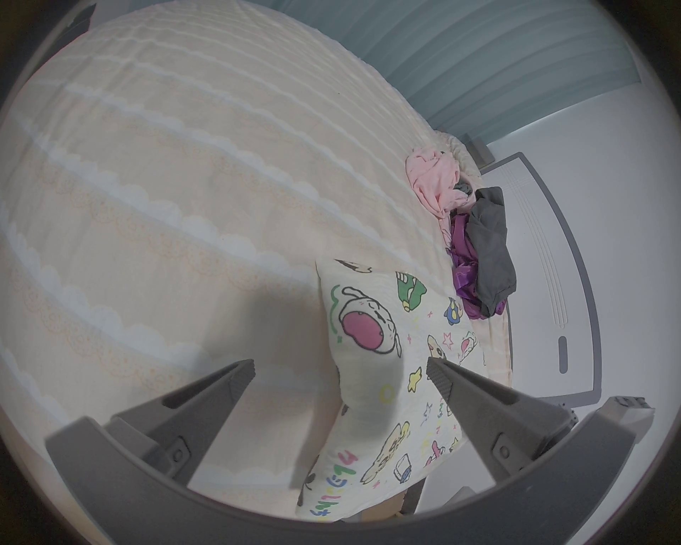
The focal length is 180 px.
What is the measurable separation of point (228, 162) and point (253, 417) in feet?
0.624

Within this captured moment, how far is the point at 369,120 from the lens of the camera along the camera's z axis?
0.310 meters

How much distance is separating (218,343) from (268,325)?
34mm

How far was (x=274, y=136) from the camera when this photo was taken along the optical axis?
0.522 ft

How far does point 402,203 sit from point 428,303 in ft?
0.551

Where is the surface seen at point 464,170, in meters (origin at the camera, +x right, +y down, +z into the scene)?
(0.619, -0.508, 0.731)

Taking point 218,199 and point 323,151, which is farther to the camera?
point 323,151

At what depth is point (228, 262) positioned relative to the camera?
110 mm

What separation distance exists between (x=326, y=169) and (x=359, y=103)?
0.292m

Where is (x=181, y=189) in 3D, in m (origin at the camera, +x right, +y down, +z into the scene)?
(-0.112, -0.059, 0.098)

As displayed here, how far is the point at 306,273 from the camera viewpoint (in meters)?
0.145

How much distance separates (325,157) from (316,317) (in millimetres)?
179

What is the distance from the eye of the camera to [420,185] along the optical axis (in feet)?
1.057

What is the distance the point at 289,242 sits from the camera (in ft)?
0.468

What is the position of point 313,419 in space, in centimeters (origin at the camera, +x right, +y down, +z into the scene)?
(-1.9, 10.8, 11.3)

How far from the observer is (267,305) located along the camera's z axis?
0.120 metres

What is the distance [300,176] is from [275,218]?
0.193ft

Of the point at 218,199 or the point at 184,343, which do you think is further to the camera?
the point at 218,199

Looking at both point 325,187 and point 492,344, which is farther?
point 492,344

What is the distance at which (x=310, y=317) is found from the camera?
5.39 inches

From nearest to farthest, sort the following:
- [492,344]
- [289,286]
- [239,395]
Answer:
[239,395] → [289,286] → [492,344]

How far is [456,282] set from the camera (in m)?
0.325

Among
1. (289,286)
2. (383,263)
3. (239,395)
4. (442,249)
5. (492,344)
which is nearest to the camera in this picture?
(239,395)
